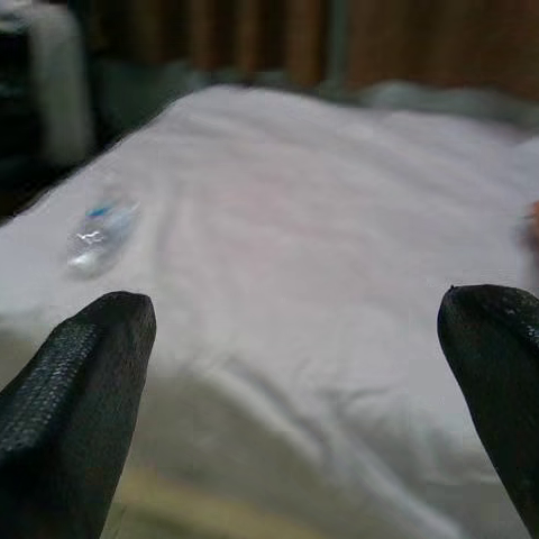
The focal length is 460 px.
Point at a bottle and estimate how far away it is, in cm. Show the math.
Pixel: (103, 230)
Edge pixels: (81, 221), (121, 247)
Size in the image = sqrt((121 - 81)^2 + (247 - 221)^2) = 48 px
True size ≈ 6.6 cm
Depth = focal length * true size / size in the image = 460 * 6.6 / 48 = 63.2 cm
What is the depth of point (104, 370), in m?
0.072
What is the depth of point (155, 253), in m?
0.620
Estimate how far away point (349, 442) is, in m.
0.456
